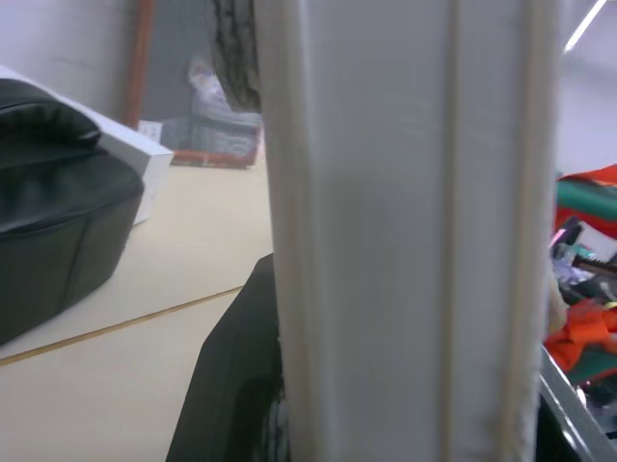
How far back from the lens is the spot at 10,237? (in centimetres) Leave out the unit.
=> 23.8
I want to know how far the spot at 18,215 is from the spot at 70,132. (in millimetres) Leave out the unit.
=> 75
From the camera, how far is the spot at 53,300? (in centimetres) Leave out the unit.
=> 28.2
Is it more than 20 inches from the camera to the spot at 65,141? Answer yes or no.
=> no
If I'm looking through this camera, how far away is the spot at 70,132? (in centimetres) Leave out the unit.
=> 27.5
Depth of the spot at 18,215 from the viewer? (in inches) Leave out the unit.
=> 9.2
